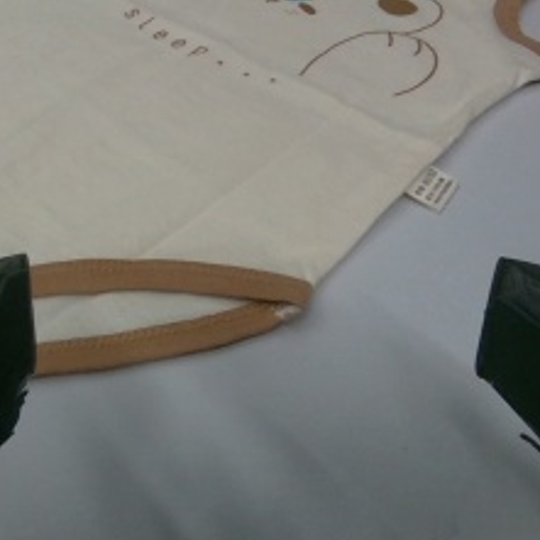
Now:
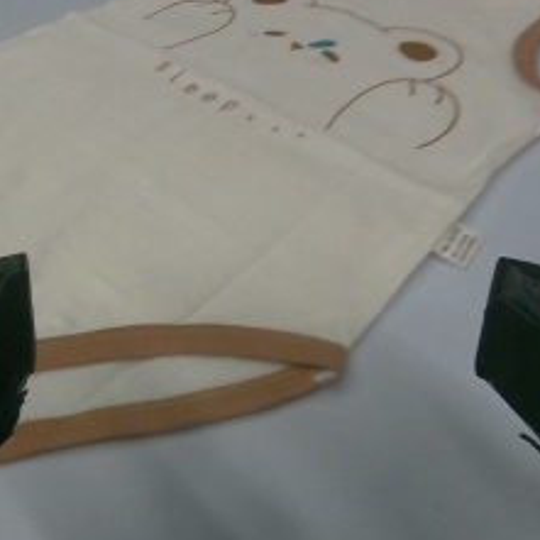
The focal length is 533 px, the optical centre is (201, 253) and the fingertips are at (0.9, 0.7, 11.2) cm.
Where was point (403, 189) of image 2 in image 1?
[378, 132]
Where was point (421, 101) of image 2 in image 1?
[399, 52]
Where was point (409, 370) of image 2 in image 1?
[377, 308]
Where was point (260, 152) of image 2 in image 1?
[229, 95]
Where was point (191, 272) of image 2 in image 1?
[149, 209]
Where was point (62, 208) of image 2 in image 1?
[13, 145]
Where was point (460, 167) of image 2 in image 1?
[438, 113]
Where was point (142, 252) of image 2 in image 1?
[97, 189]
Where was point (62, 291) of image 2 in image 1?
[5, 226]
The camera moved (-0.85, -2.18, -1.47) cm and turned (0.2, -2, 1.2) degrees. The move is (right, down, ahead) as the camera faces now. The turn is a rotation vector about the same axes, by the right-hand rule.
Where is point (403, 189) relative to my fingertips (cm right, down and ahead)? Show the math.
Same point in image 1: (378, 132)
Lens distortion: small
Without the rotation = (378, 132) rotated by (-0.2, 2, -1.2) degrees = (396, 129)
Parallax in y = 129 - 189 = -60 px
Pixels from centre = 129 - 253 = -124 px
Depth = (focal length * move down - pixels from centre * move ahead) / parallax = (533 * (-2.18) - (-124) * (-1.47)) / (-60) = (-1161.94 - 182.28) / (-60) = -1344.22 / (-60) = 22.4 cm
Right of the camera = (x - centre x) * depth / focal length = (403 - 201) * 22.4 / 533 = 8.5 cm
Down from the camera = (y - centre y) * depth / focal length = (189 - 253) * 22.4 / 533 = -2.7 cm
Offset = (right, down, depth) - fingertips = (8.5, -2.7, 22.4) - (0.9, 0.7, 11.2) = (7.6, -3.4, 11.2) cm
If I closed now, would that point be between the fingertips? no
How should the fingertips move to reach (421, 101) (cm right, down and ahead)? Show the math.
Same point in image 1: (399, 52)
Lens distortion: small
Without the rotation = (399, 52) rotated by (-0.2, 2, -1.2) degrees = (416, 47)
Parallax in y = 47 - 101 = -54 px
Pixels from centre = 47 - 253 = -206 px
Depth = (focal length * move down - pixels from centre * move ahead) / parallax = (533 * (-2.18) - (-206) * (-1.47)) / (-54) = (-1161.94 - 302.82) / (-54) = -1464.76 / (-54) = 27.1 cm
Right of the camera = (x - centre x) * depth / focal length = (421 - 201) * 27.1 / 533 = 11.2 cm
Down from the camera = (y - centre y) * depth / focal length = (101 - 253) * 27.1 / 533 = -7.7 cm
Offset = (right, down, depth) - fingertips = (11.2, -7.7, 27.1) - (0.9, 0.7, 11.2) = (10.3, -8.4, 15.9) cm
If I closed now, would that point be between the fingertips? no
